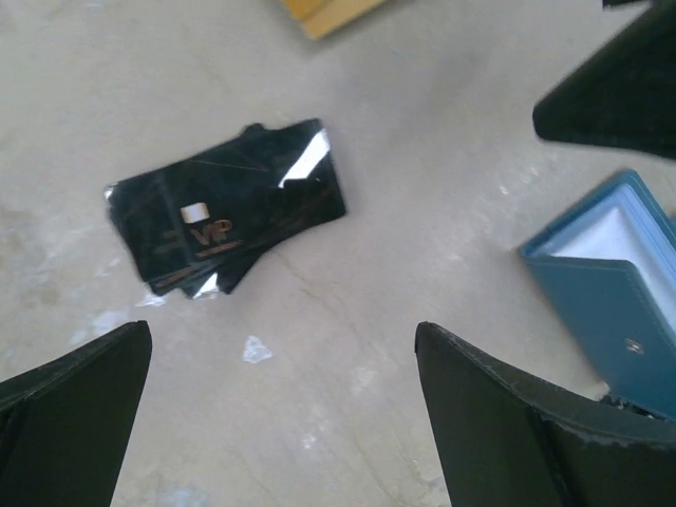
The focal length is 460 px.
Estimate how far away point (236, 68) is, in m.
0.252
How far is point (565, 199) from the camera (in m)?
0.266
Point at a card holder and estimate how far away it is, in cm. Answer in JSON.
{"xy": [619, 275], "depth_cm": 19.2}
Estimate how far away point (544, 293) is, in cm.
27.0
